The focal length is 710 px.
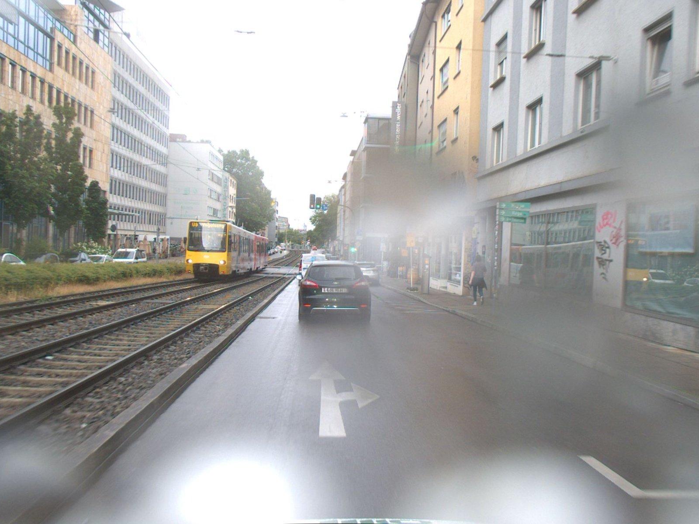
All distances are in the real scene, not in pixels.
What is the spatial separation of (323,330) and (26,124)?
32.1 metres

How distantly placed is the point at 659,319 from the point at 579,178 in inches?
211

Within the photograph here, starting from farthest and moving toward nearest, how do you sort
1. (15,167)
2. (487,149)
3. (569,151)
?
(15,167) > (487,149) > (569,151)

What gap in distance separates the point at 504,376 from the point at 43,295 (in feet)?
51.6

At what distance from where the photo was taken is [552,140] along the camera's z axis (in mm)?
19709

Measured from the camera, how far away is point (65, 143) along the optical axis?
4622 centimetres

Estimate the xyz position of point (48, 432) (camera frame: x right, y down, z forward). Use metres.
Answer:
(-2.68, 1.45, 6.24)

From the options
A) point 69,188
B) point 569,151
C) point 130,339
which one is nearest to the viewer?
point 130,339

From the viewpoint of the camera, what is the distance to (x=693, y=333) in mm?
11916

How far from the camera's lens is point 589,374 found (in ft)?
33.3

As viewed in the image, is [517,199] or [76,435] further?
[517,199]

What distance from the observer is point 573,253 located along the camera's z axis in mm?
17996

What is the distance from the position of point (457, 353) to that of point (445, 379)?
2.86m

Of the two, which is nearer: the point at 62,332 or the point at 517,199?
the point at 62,332

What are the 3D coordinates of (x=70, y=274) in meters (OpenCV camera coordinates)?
(-9.67, 0.43, 24.27)

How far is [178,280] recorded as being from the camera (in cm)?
4091

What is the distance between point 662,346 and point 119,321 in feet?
37.9

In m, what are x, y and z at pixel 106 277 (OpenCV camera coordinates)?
(-9.86, 0.61, 28.48)

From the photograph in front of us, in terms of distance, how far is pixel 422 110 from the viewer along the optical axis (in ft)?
158

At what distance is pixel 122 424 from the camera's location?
19.8 feet

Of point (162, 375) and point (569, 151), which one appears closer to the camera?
point (162, 375)

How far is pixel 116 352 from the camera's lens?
1193 cm

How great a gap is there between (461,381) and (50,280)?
17.4 m
